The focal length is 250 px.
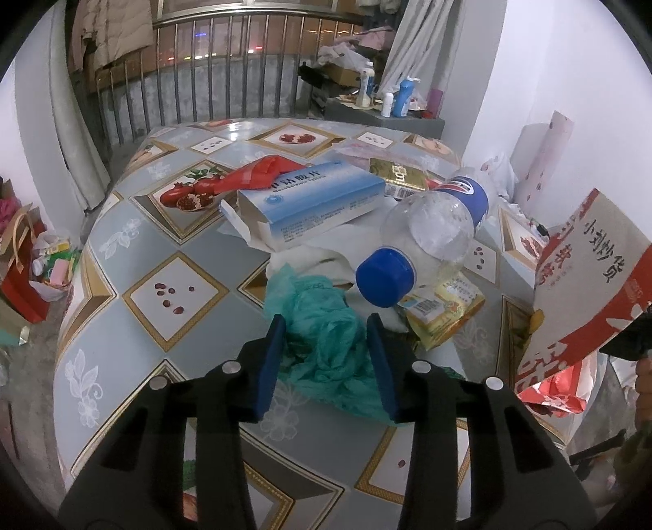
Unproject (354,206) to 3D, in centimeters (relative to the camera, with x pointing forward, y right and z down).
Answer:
(23.2, 2.5, -4.9)

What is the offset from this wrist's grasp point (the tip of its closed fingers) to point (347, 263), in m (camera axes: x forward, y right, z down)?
(0.053, 0.015, -0.031)

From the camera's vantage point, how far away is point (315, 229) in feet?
0.695

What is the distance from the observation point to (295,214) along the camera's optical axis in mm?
192

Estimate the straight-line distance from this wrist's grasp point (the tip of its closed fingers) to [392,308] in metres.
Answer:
0.055

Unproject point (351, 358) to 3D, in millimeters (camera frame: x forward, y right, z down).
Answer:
(104, 11, 44)

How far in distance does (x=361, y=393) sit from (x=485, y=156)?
1.629 metres

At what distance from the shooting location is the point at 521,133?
3.819 ft

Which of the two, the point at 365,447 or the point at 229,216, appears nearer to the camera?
the point at 365,447

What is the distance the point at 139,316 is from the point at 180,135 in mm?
401

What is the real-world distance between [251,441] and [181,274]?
5.33 inches

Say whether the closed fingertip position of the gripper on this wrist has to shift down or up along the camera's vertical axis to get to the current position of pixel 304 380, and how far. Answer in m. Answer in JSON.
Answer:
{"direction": "down", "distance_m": 0.023}

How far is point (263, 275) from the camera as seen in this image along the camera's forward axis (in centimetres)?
19.1

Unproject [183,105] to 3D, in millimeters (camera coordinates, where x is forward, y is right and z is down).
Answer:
(1576, -1234, -1315)

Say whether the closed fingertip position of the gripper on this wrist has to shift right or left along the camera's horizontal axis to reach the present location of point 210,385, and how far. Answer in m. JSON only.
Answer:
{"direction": "left", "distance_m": 0.035}

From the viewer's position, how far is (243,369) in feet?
0.234

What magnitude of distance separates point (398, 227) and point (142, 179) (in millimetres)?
336

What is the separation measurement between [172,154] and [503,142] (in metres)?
1.724

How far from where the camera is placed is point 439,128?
3.654ft

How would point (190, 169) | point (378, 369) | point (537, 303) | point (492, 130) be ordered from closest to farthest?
point (378, 369) < point (537, 303) < point (190, 169) < point (492, 130)

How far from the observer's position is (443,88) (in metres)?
1.102

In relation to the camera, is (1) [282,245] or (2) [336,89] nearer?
(1) [282,245]

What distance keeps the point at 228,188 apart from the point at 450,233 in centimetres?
19.3

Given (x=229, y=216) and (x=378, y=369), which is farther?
(x=229, y=216)

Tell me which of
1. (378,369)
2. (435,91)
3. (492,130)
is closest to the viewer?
(378,369)

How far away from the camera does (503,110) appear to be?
0.987 metres

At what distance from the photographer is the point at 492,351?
0.164 metres
